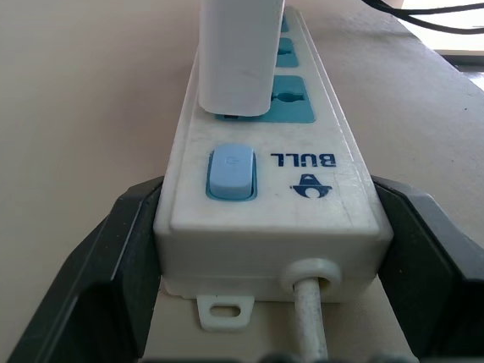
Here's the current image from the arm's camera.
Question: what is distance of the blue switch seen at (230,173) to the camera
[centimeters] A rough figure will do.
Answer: 9 cm

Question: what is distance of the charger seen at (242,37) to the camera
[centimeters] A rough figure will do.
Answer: 9 cm

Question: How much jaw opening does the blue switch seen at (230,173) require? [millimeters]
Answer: 12 mm

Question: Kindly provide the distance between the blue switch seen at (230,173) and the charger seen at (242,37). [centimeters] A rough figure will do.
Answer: 4 cm

